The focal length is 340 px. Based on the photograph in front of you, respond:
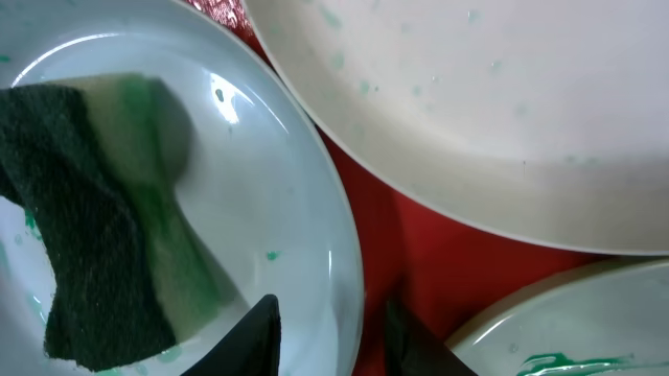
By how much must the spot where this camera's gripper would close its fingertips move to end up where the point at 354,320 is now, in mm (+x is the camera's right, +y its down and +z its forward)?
(8, 10, 18)

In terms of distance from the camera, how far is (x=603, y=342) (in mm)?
103

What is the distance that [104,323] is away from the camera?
0.105 m

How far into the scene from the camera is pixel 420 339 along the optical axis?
0.067 metres

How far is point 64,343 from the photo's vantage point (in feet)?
0.361

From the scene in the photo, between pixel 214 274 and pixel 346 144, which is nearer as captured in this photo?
pixel 346 144

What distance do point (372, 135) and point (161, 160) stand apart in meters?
0.078

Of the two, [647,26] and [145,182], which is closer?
[647,26]

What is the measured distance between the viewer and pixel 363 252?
0.117 metres

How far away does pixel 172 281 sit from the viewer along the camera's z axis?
0.114 metres

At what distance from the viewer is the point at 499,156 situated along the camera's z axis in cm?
9.9

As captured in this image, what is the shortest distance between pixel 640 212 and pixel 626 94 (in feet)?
0.104

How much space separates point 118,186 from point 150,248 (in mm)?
23

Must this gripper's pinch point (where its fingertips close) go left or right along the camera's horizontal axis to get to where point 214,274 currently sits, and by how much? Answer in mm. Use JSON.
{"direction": "left", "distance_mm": 44}

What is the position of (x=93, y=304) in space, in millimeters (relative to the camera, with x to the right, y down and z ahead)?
(-75, 37, 105)

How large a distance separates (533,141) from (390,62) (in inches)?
1.88

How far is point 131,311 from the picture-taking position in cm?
10.5

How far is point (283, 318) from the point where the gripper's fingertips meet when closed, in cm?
3.8

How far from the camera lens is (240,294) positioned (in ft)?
0.423

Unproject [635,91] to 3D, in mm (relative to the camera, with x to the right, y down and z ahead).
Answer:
(81, -25, 89)

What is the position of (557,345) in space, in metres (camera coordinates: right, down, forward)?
(0.071, 0.050, 0.106)

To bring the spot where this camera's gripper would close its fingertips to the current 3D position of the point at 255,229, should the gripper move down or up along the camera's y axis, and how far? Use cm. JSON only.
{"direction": "up", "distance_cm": 2.0}

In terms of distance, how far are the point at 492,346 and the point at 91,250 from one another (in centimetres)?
13.2

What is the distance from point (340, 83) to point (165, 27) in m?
0.062
